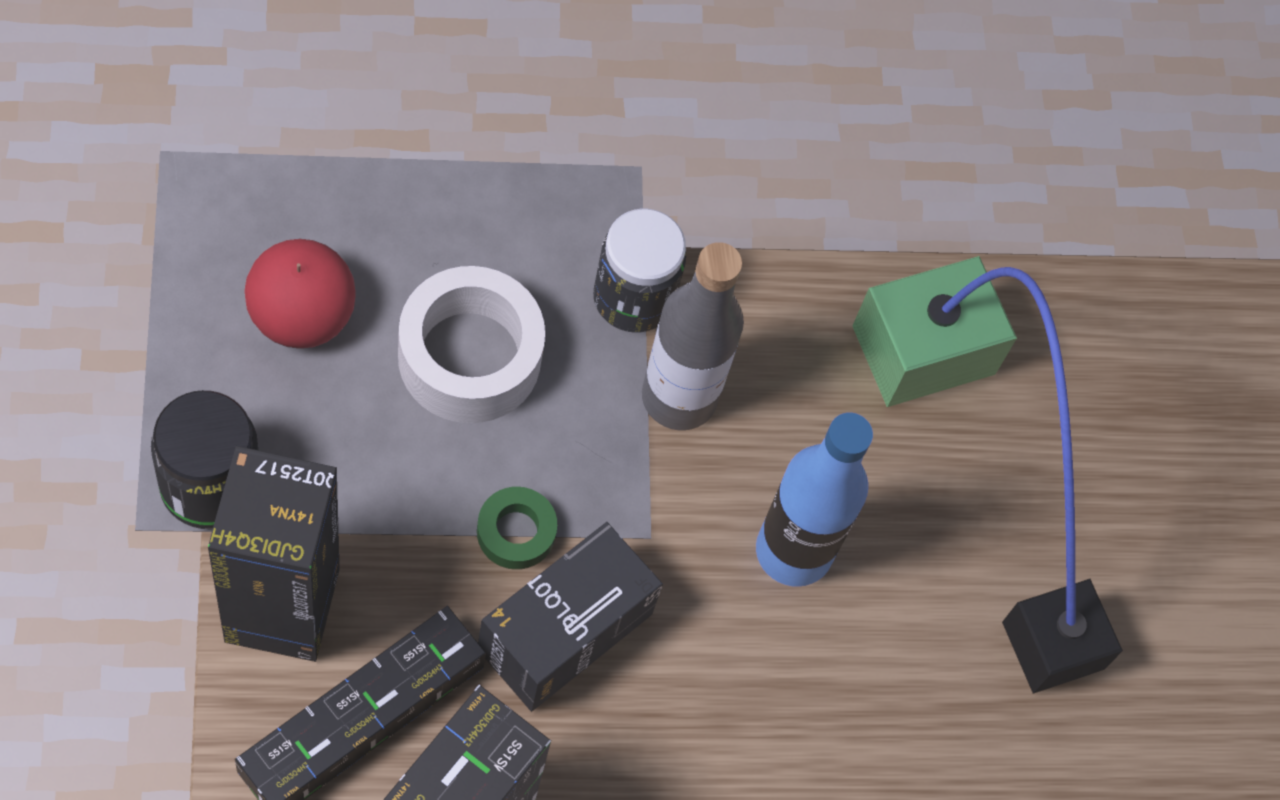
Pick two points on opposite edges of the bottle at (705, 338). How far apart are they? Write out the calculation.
Physical size: about 5.8 cm
Edges: (659, 323), (736, 348)
Apparent size = sqrt((736 - 659)^2 + (348 - 323)^2) = 81 px
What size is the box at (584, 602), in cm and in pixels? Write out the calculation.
Physical size: about 13.2 cm
Edges: (498, 672), (639, 558)
Apparent size = sqrt((639 - 498)^2 + (672 - 558)^2) = 181 px
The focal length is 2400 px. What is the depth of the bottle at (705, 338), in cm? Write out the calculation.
Distance = focal length * physical size / apparent size = 2400 * 5.8 / 81 = 171.9 cm
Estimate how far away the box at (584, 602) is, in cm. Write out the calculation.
Distance = focal length * physical size / apparent size = 2400 * 13.2 / 181 = 175.0 cm
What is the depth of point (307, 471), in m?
1.589
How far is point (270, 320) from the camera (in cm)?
179.2
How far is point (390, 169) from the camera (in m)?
1.916
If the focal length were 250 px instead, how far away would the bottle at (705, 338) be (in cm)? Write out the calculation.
Distance = focal length * physical size / apparent size = 250 * 5.8 / 81 = 17.9 cm
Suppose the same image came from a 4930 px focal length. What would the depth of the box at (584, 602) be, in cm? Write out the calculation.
Distance = focal length * physical size / apparent size = 4930 * 13.2 / 181 = 359.5 cm
